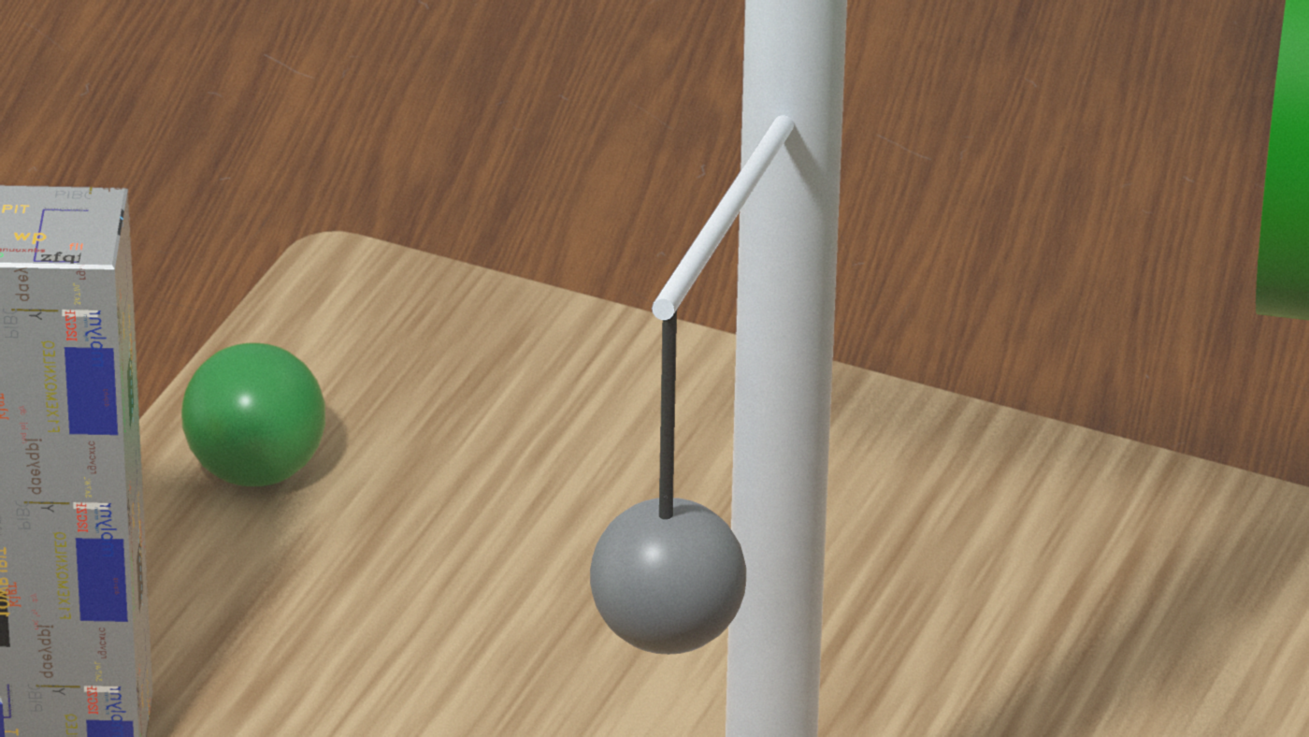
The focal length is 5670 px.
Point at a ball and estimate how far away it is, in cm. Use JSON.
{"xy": [253, 414], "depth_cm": 173.2}
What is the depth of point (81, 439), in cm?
157.5
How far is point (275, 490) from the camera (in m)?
1.76
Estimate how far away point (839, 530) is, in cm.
174.8
